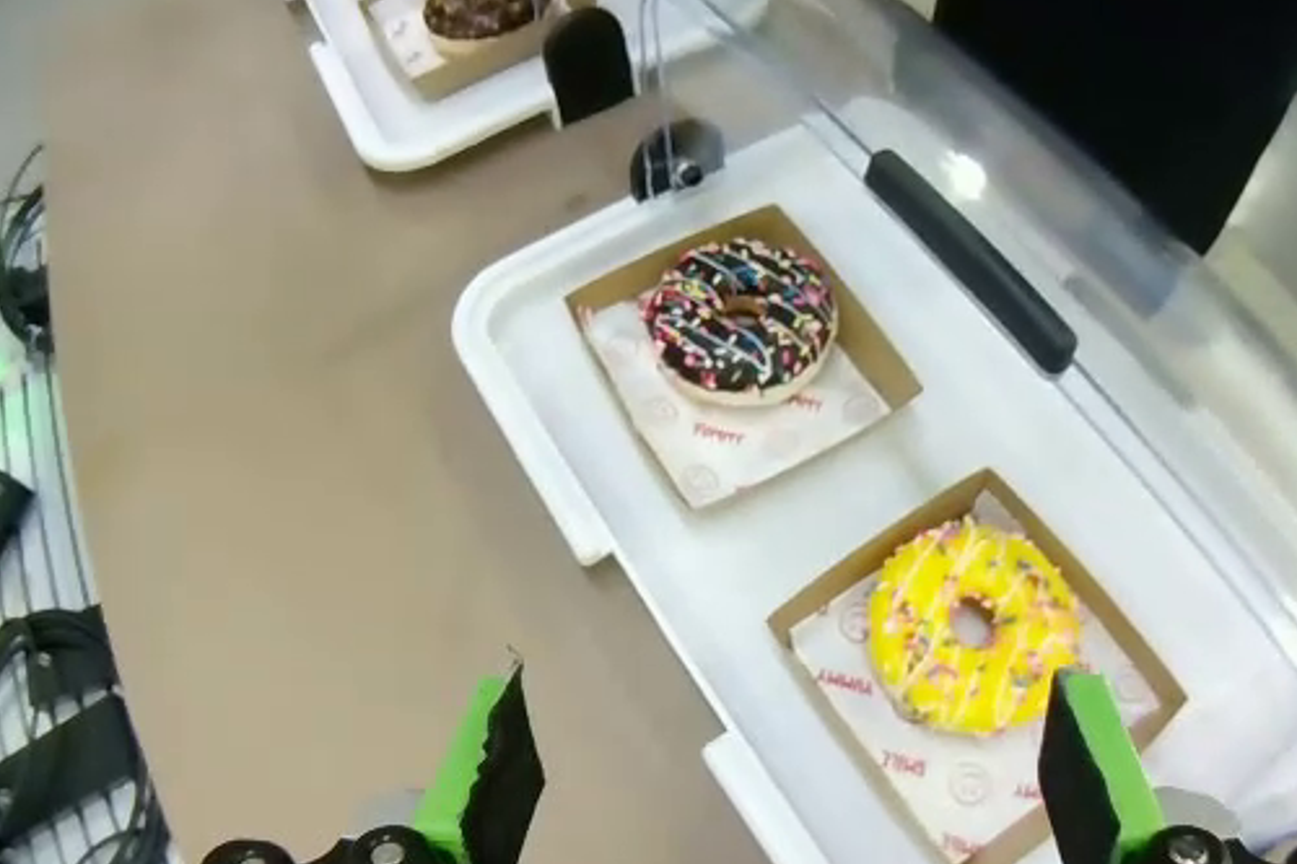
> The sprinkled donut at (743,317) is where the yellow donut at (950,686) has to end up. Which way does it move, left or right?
Left.
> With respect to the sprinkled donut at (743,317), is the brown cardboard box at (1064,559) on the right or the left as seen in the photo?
Right.
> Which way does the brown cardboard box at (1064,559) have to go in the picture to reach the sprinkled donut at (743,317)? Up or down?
Up.
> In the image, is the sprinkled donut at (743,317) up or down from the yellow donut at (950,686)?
Up.
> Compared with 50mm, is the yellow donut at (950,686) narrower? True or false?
False.
